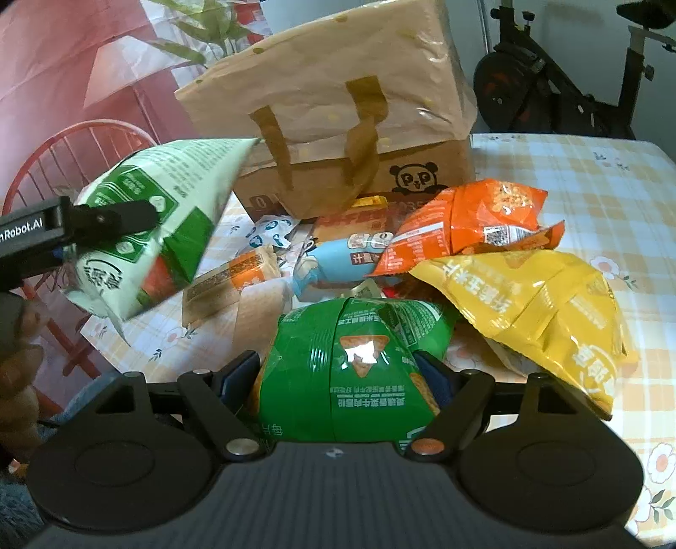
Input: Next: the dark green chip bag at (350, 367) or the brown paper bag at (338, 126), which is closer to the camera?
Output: dark green chip bag
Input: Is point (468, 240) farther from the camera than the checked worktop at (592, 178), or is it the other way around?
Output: checked worktop at (592, 178)
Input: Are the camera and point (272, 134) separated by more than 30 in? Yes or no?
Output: no
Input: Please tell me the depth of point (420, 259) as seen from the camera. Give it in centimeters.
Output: 20.5
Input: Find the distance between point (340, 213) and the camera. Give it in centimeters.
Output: 30.3
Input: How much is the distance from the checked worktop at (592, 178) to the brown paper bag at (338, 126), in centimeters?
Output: 32.0
